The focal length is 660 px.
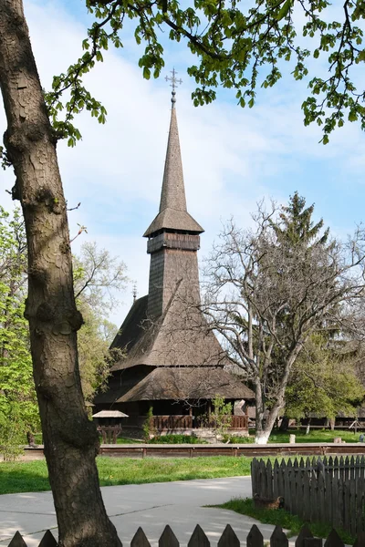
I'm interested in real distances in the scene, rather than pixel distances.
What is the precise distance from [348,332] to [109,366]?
65.3 feet

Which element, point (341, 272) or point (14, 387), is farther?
point (341, 272)

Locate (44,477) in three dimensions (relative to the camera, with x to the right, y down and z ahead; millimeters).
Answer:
(-3713, 5478, 17781)

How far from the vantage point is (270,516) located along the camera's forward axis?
34.1ft

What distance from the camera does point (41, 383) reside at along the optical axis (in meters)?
4.37

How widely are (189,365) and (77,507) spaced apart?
35920mm

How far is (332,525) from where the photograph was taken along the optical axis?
9.65 meters

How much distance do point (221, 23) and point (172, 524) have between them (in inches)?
284

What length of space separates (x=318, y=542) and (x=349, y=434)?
163ft

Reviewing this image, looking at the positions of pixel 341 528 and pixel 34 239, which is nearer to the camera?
pixel 34 239

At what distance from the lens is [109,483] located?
16.4 m

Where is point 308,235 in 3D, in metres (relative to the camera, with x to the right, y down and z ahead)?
(10.27, -3.08, 53.81)

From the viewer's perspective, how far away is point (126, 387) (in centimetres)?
4259

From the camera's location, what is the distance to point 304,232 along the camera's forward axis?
5375 cm

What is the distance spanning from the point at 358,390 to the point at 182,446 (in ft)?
77.8

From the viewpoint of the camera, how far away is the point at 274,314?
33219 mm

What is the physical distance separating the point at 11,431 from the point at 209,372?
19.5m

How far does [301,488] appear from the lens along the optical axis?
34.2ft

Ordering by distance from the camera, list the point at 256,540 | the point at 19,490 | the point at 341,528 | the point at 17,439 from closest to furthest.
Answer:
the point at 256,540, the point at 341,528, the point at 19,490, the point at 17,439

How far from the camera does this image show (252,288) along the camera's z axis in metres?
33.3

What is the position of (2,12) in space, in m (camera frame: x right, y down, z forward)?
(-1.27, -1.84, 4.66)

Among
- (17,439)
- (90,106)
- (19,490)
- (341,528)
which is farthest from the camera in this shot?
(17,439)

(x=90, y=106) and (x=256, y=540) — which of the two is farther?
(x=90, y=106)
